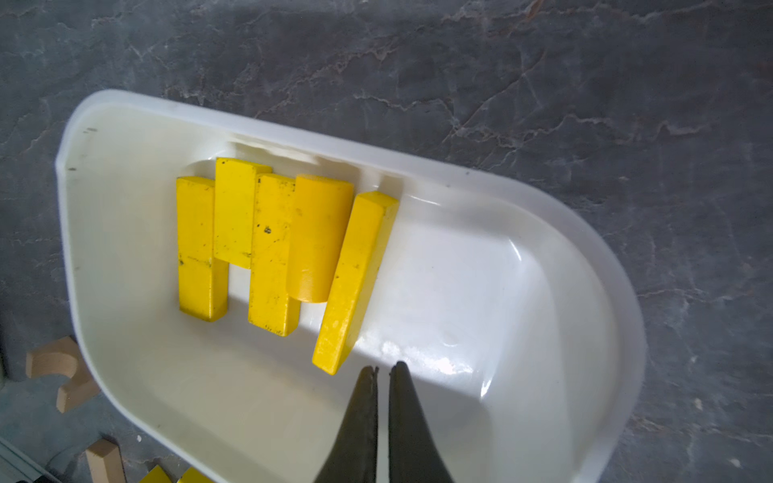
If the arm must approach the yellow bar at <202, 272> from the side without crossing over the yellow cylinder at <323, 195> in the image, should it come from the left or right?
left

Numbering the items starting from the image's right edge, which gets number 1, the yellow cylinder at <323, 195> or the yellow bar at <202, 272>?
the yellow cylinder

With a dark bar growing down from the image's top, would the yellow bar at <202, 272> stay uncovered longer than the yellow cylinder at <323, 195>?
yes

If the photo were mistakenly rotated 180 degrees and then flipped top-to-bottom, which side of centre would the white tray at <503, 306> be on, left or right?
left

